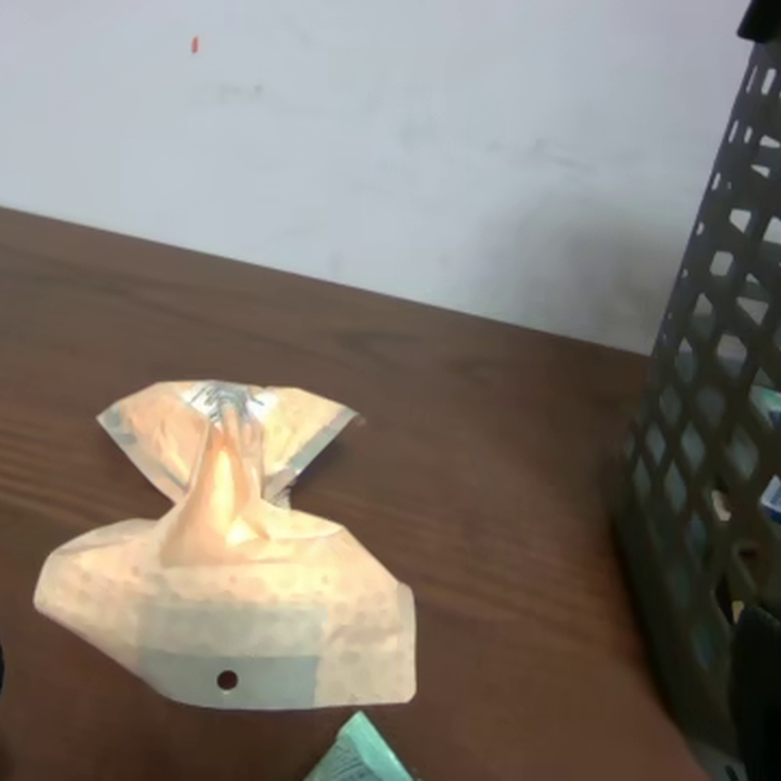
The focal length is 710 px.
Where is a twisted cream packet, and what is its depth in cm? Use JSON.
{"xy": [228, 595], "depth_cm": 25.9}
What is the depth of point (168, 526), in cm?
27.5
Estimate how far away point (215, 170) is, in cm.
58.4
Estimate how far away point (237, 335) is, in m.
0.507
